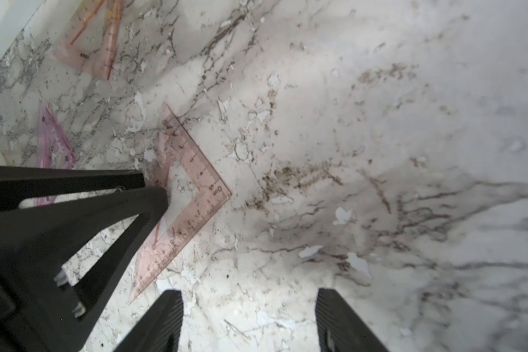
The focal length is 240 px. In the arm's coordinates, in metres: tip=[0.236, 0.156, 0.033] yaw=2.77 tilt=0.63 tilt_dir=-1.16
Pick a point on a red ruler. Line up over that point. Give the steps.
Red ruler: pixel (162, 246)
Going straight down, the gripper lands at: (271, 274)
Error right in the picture ≈ -0.075 m
Error up in the picture ≈ 0.002 m
Picture right, in the arm's axes = (cos(yaw), sin(yaw)) = (cos(2.77), sin(2.77)) = (-0.932, 0.363)
Picture up, in the arm's axes = (-sin(yaw), cos(yaw)) = (-0.363, -0.932)
Move = error right · picture right + error up · picture up = -0.075 · (-0.932, 0.363) + 0.002 · (-0.363, -0.932) = (0.069, -0.029) m
Goal = tip + move = (0.236, 0.156) + (0.069, -0.029) = (0.305, 0.127) m
Distance to move = √(0.069² + (-0.029)²) = 0.075 m
Lined up already (within 0.02 m)? 0.075 ≥ 0.02, so no
